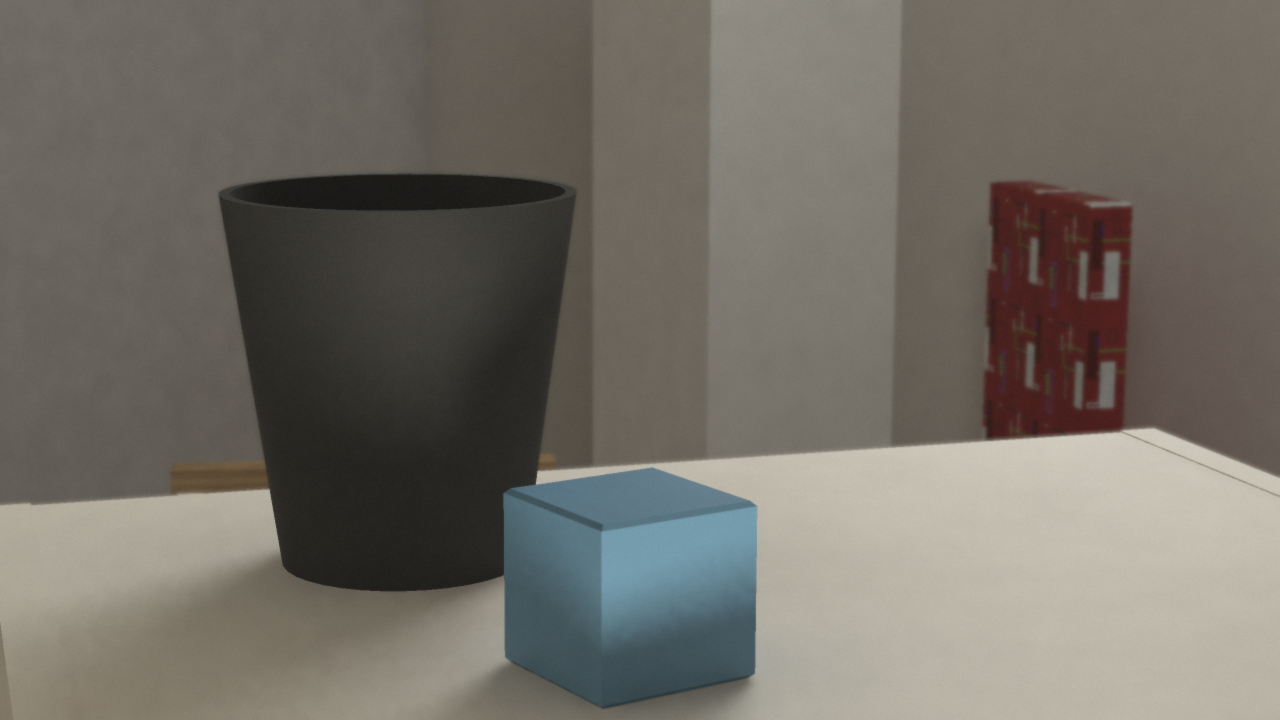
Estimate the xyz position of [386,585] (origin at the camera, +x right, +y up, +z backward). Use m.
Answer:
(-0.064, -0.057, -0.575)

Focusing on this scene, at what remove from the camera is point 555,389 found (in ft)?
15.04

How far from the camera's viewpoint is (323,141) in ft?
14.67

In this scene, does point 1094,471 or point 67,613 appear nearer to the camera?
point 67,613

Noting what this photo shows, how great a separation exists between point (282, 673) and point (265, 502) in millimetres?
160

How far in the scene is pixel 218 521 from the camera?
0.64 metres

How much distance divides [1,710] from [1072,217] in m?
2.98

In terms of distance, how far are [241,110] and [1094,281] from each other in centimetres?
171.1

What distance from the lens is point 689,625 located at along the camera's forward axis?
1.629 ft

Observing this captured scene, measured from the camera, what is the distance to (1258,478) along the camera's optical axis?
69.8 cm

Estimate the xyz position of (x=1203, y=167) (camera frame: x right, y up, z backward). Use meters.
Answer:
(0.905, 0.309, -3.687)

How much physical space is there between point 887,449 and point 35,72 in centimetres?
339.9

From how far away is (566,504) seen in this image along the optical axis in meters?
0.50

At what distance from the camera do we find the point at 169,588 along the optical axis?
57.8 centimetres

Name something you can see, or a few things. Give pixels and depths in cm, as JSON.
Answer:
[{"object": "cup", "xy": [398, 363], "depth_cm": 55.7}]

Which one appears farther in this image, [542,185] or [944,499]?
[944,499]

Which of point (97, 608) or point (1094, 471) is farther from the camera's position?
point (1094, 471)

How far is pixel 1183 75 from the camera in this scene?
12.092 ft
